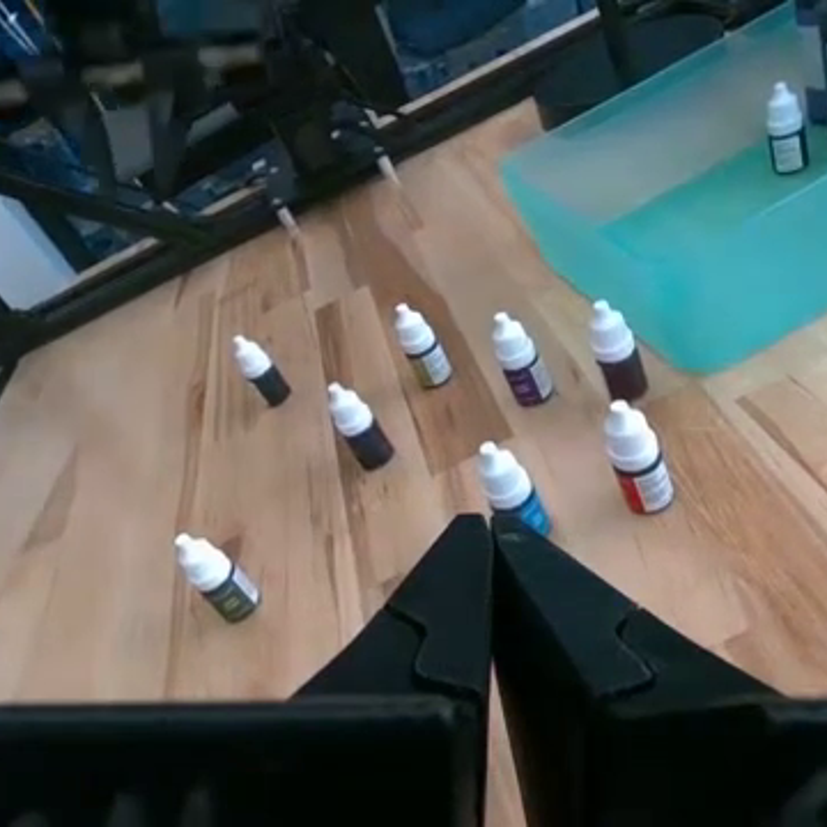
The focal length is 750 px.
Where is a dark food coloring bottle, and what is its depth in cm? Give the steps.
Location: (357, 426)
Endpoints: (331, 385), (383, 466)
Size in the image = √((383 − 331)² + (466 − 385)²) = 96 px
True size ≈ 4.9 cm
Distance = focal length × true size ÷ size in the image = 750 × 4.9 ÷ 96 = 38.3 cm
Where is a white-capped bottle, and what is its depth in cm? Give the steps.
Location: (423, 352)
Endpoints: (399, 303), (441, 385)
Size in the image = √((441 − 399)² + (385 − 303)²) = 92 px
True size ≈ 5.0 cm
Distance = focal length × true size ÷ size in the image = 750 × 5.0 ÷ 92 = 40.8 cm
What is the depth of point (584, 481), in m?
0.31
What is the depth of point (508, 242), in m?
0.50
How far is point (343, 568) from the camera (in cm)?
33.3
